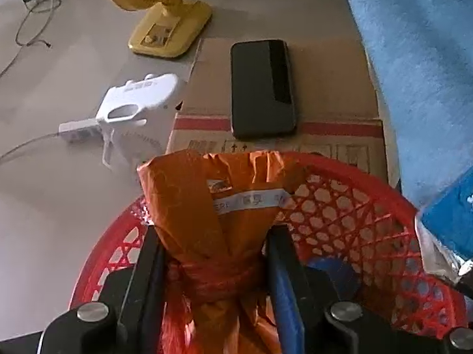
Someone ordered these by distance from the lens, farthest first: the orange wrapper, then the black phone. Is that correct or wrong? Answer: Wrong
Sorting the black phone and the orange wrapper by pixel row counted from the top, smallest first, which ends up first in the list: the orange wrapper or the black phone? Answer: The black phone
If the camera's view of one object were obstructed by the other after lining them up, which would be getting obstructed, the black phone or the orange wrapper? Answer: The black phone
